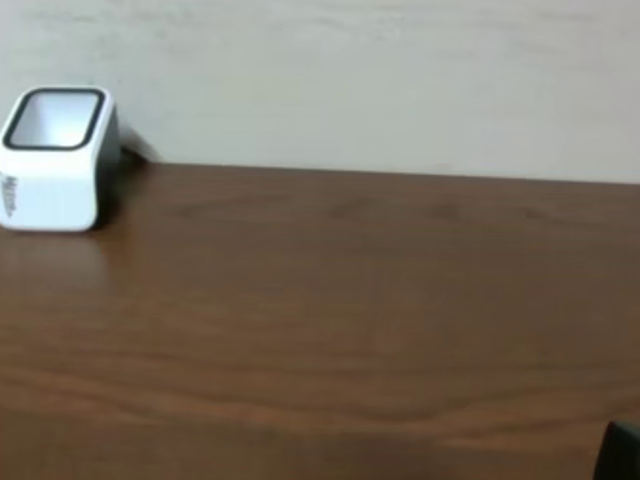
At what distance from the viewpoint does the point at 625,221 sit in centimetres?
54.7

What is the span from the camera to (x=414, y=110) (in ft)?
1.926

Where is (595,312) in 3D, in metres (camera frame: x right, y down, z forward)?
(0.185, 0.049, 0.425)

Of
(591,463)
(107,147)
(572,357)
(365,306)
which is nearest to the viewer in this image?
(591,463)

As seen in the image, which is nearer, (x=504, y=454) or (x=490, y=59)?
(x=504, y=454)

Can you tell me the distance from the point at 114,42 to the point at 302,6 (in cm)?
17.6

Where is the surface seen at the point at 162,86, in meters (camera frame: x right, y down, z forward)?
(-0.150, -0.145, 0.578)

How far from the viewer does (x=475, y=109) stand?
0.587 metres

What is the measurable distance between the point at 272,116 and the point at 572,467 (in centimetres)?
40.2

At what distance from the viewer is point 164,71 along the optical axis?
57.1cm

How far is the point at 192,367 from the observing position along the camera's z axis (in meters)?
0.359

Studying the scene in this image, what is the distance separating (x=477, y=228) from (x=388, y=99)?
0.150m

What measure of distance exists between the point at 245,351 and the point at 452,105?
1.094 feet

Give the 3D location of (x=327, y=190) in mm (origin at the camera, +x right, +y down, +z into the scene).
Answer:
(6, -46, 579)

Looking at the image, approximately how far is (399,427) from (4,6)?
505mm

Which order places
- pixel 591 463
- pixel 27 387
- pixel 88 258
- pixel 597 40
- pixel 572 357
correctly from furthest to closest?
pixel 597 40, pixel 88 258, pixel 572 357, pixel 27 387, pixel 591 463

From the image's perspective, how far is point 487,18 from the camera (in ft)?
1.797

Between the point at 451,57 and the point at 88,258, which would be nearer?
the point at 88,258

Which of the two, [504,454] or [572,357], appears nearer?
[504,454]

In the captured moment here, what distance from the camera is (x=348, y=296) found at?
42.8 centimetres

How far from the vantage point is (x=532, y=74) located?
571 millimetres

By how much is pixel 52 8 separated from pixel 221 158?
0.204 m

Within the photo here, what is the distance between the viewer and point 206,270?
0.449m
